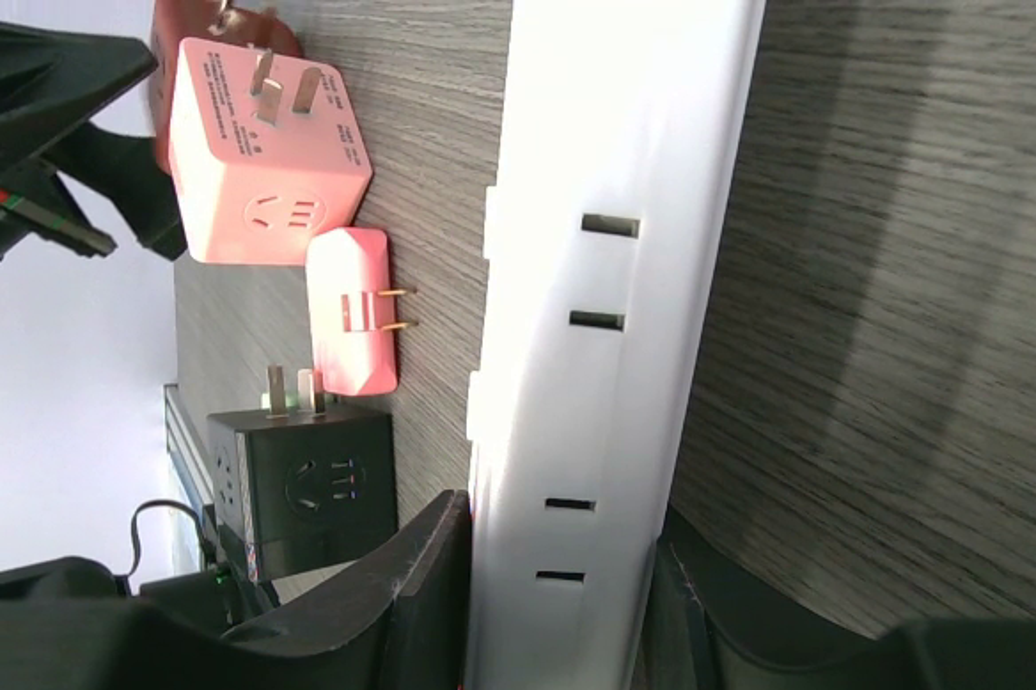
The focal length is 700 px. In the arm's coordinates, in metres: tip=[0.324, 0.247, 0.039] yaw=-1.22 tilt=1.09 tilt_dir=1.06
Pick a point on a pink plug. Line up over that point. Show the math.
Pink plug: at (357, 323)
Spot straight below the gripper: (654, 490)
Offset right in the picture ≈ -0.145 m
Offset up in the picture ≈ 0.040 m
Picture right, in the arm's axes = (cos(yaw), sin(yaw)) = (cos(-1.22), sin(-1.22)) = (0.344, -0.939)
Picture up, in the arm's axes = (-sin(yaw), cos(yaw)) = (0.939, 0.344)
Move = offset right × picture right + offset up × picture up = -0.145 × (0.344, -0.939) + 0.040 × (0.939, 0.344) = (-0.012, 0.150) m
Target = tip + move = (0.324, 0.247) + (-0.012, 0.150) = (0.312, 0.397) m
Distance to move = √((-0.012)² + 0.150²) = 0.150 m
Lined up before the move (within 0.02 m)? 0.150 ≥ 0.02, so no
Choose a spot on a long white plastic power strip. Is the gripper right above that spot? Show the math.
Long white plastic power strip: at (625, 89)
Spot straight below the gripper: (654, 490)
Offset right in the picture ≈ 0.045 m, after correcting for the viewing angle (in raw pixels, the point is left of the landing spot)
Offset up in the picture ≈ 0.069 m
Picture right, in the arm's axes = (cos(yaw), sin(yaw)) = (cos(-1.22), sin(-1.22)) = (0.344, -0.939)
Picture up, in the arm's axes = (-sin(yaw), cos(yaw)) = (0.939, 0.344)
Move = offset right × picture right + offset up × picture up = 0.045 × (0.344, -0.939) + 0.069 × (0.939, 0.344) = (0.080, -0.019) m
Target = tip + move = (0.324, 0.247) + (0.080, -0.019) = (0.404, 0.228) m
Distance to move = √(0.080² + (-0.019)²) = 0.082 m
Lined up (within 0.02 m)? 0.082 ≥ 0.02, so no
